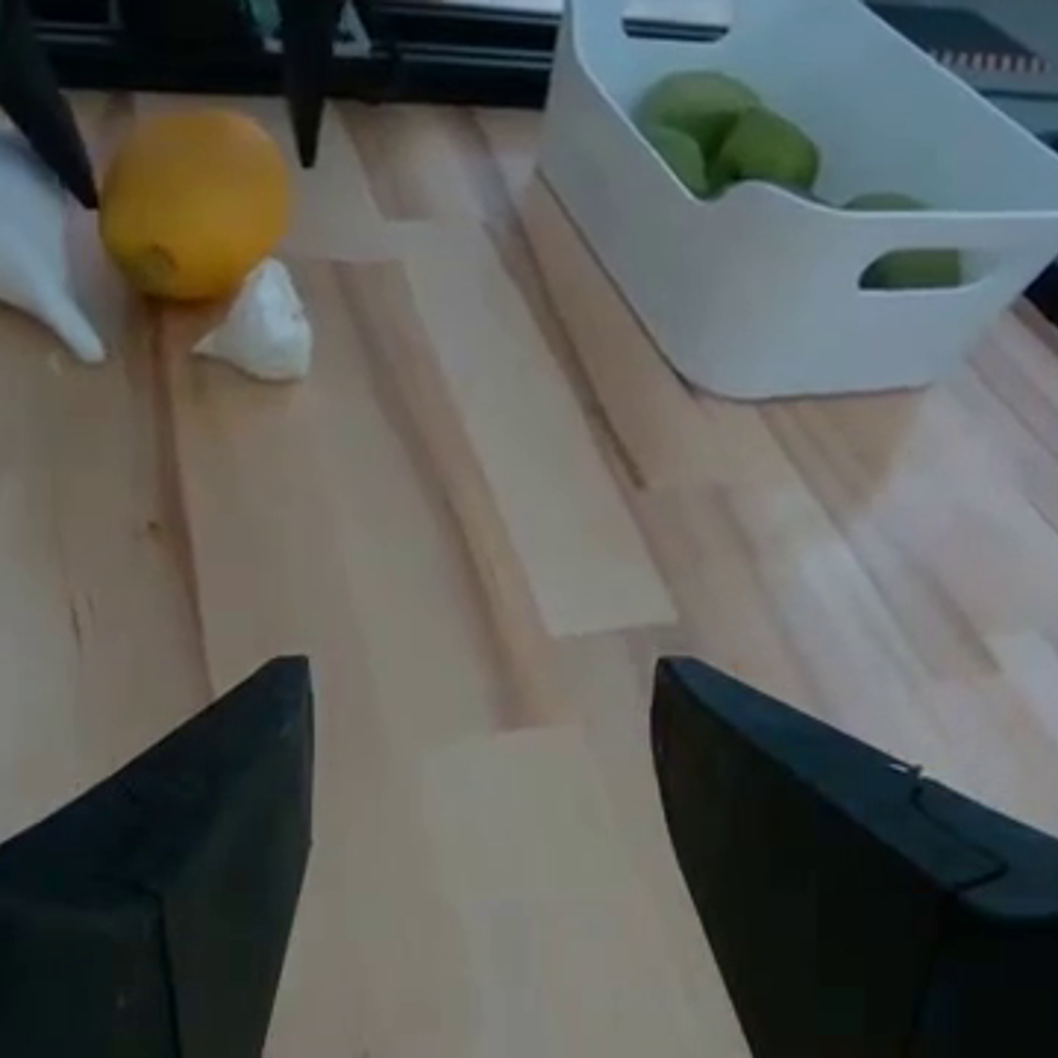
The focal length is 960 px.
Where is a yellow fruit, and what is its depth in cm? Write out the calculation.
Position in the image: (195, 192)
Opposite edges: (101, 204), (289, 204)
Apparent size = 289 - 101 = 188 px
Actual size ≈ 6.1 cm
Depth = focal length * actual size / apparent size = 960 * 6.1 / 188 = 31.1 cm
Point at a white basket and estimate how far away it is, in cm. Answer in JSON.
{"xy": [736, 268], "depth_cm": 31.2}
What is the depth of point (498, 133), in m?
0.45
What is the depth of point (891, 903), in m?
0.06
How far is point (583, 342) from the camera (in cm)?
35.5
